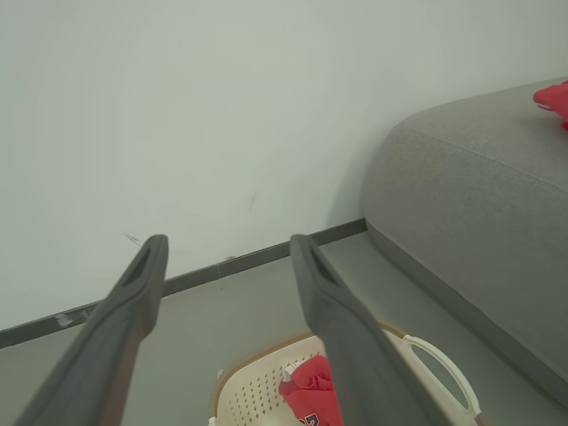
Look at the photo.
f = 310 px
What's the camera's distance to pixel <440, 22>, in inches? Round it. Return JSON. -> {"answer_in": 25}
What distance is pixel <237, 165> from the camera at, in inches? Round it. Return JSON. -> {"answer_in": 23}
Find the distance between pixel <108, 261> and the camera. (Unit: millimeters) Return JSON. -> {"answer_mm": 574}
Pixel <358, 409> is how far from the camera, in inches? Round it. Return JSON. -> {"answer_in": 3}
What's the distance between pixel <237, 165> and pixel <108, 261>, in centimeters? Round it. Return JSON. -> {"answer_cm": 32}
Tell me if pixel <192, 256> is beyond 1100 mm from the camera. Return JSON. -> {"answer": false}
